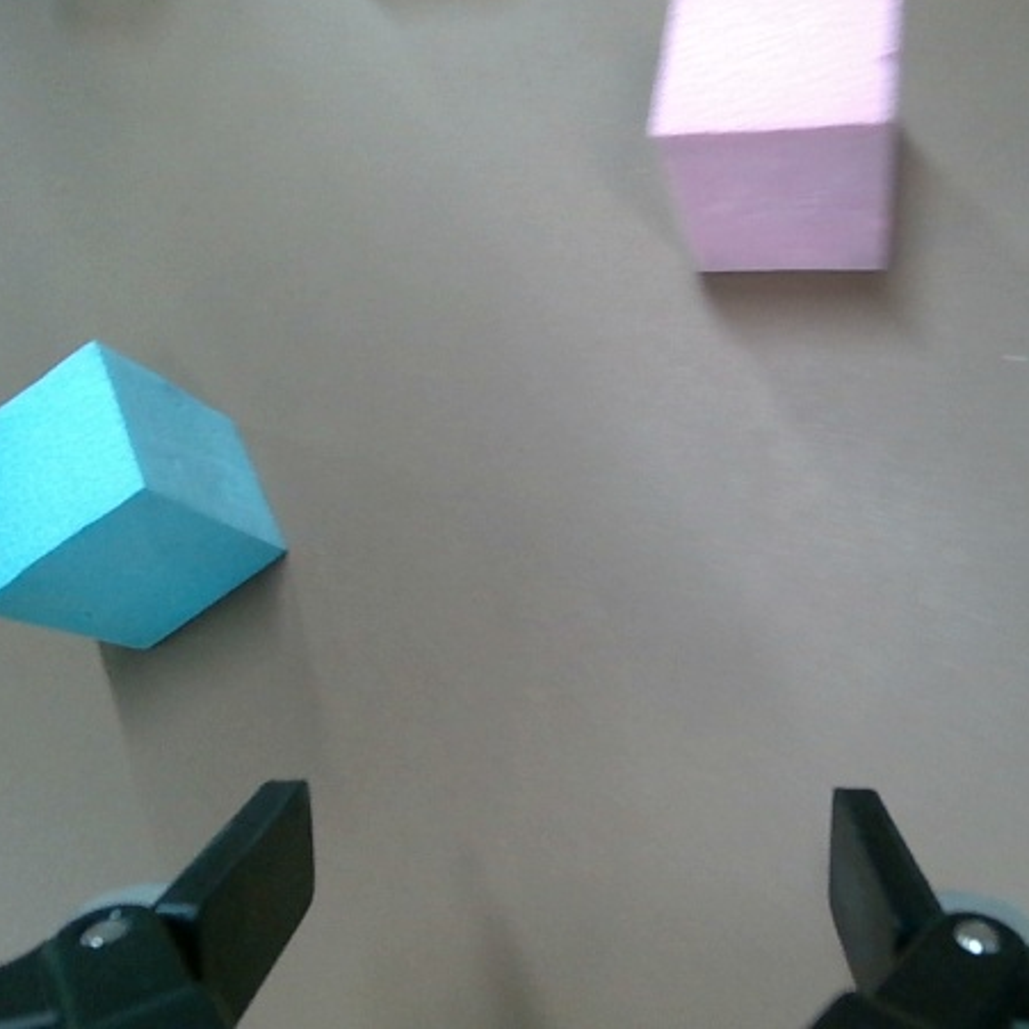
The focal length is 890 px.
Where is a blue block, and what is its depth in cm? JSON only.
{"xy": [101, 498], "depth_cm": 24.0}
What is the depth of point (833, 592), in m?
0.245
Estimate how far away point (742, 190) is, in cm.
24.9
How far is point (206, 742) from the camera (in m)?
0.279
